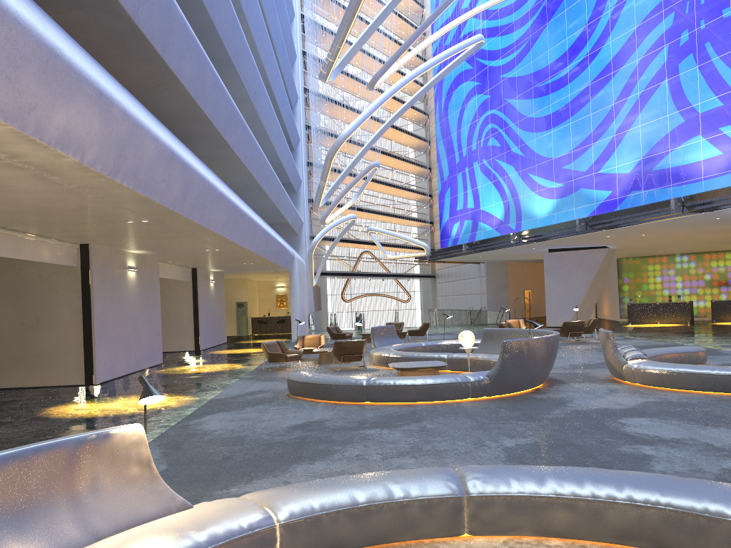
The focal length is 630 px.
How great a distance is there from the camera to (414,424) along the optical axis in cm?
884

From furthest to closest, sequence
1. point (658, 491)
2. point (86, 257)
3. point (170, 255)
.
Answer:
1. point (170, 255)
2. point (86, 257)
3. point (658, 491)

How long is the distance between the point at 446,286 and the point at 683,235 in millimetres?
29695

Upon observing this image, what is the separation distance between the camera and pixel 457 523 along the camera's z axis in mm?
4464

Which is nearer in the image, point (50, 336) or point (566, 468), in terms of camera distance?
point (566, 468)

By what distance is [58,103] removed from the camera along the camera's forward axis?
6268mm

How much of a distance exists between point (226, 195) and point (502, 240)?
65.0ft

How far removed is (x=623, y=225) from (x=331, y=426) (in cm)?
1912

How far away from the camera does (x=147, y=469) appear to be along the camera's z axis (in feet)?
13.7

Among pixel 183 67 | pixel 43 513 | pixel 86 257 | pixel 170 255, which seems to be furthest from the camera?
pixel 170 255

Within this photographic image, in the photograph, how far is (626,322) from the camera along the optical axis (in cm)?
3461

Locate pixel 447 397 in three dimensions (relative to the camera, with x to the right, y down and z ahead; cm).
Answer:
(137, 170, 1050)

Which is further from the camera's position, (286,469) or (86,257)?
(86,257)

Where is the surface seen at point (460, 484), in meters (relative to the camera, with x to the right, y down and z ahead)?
(0.68, 1.37, 4.57)

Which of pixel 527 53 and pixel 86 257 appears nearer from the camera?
pixel 86 257

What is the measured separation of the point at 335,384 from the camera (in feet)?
35.7

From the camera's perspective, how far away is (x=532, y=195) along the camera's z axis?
103 ft

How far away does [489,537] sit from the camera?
4.57m

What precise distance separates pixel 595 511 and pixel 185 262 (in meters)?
20.9

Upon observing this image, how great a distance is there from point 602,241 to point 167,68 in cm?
2300

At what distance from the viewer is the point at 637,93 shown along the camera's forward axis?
2442cm

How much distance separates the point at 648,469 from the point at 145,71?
39.4 ft

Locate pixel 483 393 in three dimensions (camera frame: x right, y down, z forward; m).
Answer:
(1.99, 1.65, 10.66)
